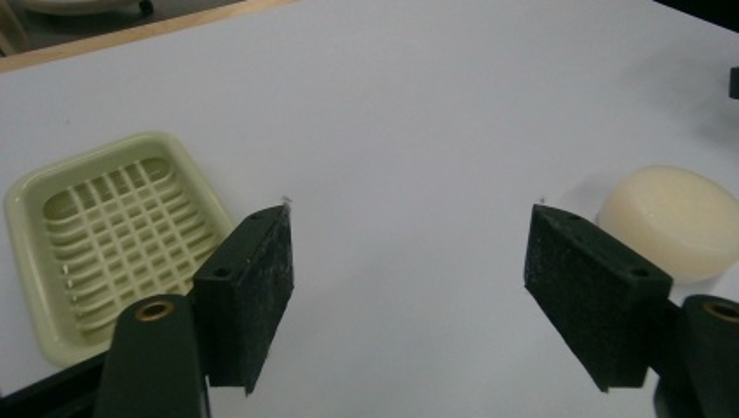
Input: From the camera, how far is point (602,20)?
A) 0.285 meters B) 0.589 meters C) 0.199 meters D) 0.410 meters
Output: D
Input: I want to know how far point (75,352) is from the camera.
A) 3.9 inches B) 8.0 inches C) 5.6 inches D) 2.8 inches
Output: C
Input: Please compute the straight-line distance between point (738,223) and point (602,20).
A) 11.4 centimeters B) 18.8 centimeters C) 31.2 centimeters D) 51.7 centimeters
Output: C
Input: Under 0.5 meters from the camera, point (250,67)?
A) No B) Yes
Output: B
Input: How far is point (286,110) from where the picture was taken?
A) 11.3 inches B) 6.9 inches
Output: A
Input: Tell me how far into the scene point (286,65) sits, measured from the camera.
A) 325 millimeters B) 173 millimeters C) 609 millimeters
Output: A
